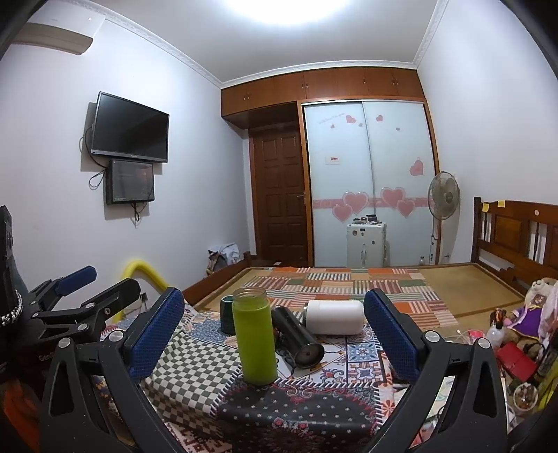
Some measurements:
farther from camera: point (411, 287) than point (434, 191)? No.
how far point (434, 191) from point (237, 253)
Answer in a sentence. The distance from point (434, 191) to point (237, 253) is 2.07m.
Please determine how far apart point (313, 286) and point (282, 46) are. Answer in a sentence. In the real scene, point (313, 286) and point (282, 46) are separated by 2.30m, point to point.
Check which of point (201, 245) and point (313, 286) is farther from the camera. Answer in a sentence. Between point (201, 245) and point (313, 286), the greater distance from the camera belongs to point (201, 245).
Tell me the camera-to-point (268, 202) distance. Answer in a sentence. The distance between the lens and point (268, 202) is 3.14m.
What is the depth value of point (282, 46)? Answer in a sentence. Point (282, 46) is at a depth of 1.64m.
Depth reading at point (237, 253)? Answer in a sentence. Measured from the camera, point (237, 253) is 2.35m away.
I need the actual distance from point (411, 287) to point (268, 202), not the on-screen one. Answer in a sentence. Going straight from point (411, 287) to point (268, 202) covers 2.40m.
